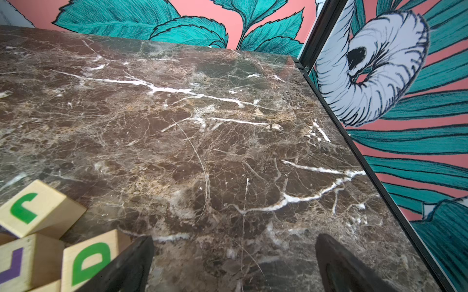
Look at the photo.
Where do I need to move, side to side and up and down, to be pointing at the light-wood letter block at (41, 211)?
1. 13 cm right, 0 cm up
2. 13 cm left, 0 cm up
2.
How far in front of the end effector tip, along its axis, is the light-wood letter block at (41, 211)?
1. 4 cm
2. 7 cm
3. 2 cm
3.
